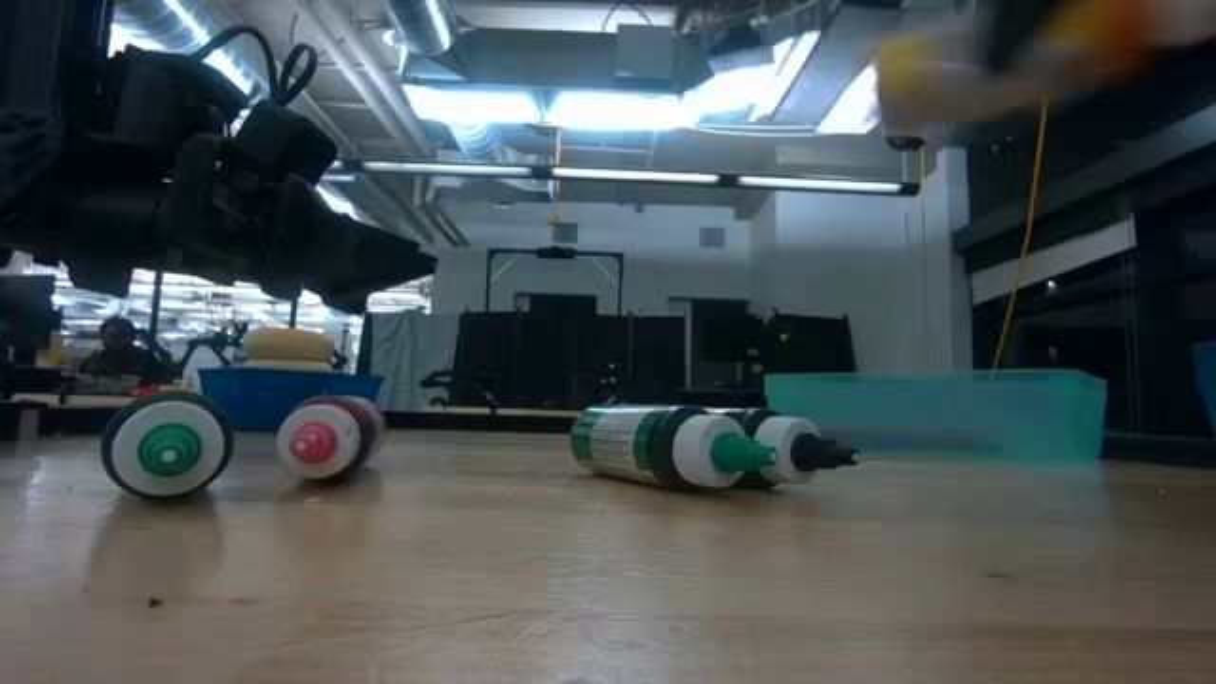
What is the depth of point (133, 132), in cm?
37.0
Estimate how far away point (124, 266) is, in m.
0.401
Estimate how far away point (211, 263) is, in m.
0.314
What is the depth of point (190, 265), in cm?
37.0
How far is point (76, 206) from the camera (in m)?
0.387
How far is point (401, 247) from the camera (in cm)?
36.3
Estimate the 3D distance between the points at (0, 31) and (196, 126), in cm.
15.6
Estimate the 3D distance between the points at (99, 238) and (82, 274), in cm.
2.6
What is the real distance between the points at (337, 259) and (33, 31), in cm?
24.5
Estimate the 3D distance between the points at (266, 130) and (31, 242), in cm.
15.8
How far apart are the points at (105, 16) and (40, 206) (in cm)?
14.8
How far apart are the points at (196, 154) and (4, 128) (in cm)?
17.7
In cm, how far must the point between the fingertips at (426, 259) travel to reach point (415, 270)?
1.6
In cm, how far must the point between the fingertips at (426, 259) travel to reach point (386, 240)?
2.7
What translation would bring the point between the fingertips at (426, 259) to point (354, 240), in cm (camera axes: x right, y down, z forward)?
-3.5, -0.8, -2.2
